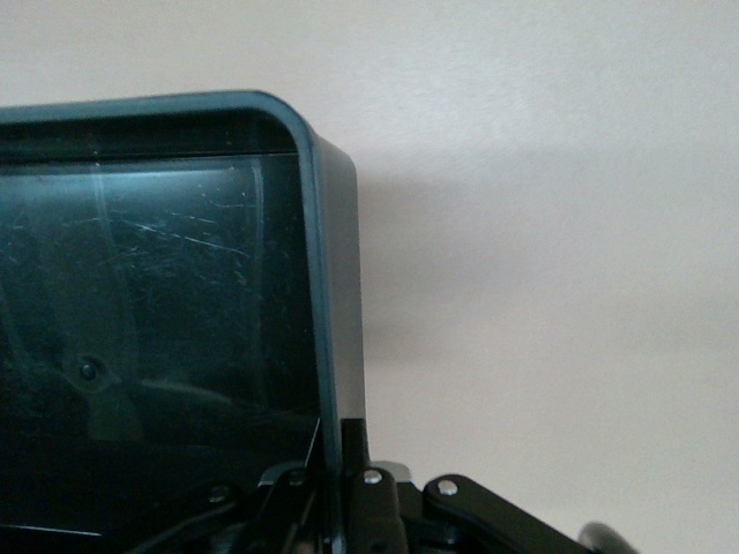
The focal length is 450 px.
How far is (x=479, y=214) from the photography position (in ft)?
0.872

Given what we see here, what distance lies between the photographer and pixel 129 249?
201 millimetres

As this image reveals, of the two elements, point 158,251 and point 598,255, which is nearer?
point 158,251

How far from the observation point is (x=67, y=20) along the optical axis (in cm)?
24.0

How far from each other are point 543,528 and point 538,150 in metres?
0.212

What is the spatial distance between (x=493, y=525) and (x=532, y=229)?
0.204 metres

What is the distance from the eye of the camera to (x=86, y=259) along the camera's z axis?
0.669 ft

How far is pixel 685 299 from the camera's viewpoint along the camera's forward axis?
0.914ft

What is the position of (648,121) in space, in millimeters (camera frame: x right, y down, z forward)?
(156, -89, 250)

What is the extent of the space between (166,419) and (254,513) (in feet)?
0.453

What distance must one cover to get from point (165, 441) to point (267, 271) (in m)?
0.108

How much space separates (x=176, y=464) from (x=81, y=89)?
21.3cm

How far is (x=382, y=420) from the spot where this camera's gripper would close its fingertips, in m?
0.148

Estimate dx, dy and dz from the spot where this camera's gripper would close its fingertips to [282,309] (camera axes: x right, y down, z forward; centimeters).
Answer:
(-3.0, -4.6, 4.1)

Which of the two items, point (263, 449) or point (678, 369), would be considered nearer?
point (263, 449)

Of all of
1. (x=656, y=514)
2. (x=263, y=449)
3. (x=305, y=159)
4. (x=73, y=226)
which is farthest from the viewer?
(x=656, y=514)

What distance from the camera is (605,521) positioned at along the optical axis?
32.7 cm

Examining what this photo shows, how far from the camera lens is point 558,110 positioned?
249 mm

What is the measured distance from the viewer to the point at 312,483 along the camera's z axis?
0.116 meters

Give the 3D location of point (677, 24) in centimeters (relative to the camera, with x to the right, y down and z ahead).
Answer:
(16.2, -13.6, 23.6)

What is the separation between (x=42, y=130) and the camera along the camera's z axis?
11.8cm

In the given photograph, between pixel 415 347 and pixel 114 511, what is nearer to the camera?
pixel 114 511

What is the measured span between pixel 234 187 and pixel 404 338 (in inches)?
5.89

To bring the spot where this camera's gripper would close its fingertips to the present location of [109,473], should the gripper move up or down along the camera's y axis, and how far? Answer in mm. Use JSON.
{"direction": "down", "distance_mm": 39}

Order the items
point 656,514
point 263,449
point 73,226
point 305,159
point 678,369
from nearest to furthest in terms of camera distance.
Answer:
point 305,159 → point 73,226 → point 263,449 → point 678,369 → point 656,514

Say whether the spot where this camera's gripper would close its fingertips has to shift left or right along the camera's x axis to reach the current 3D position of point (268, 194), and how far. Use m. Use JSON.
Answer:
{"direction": "left", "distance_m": 0.033}

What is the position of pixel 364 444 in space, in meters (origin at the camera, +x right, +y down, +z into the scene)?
(-0.003, 0.051, 0.138)
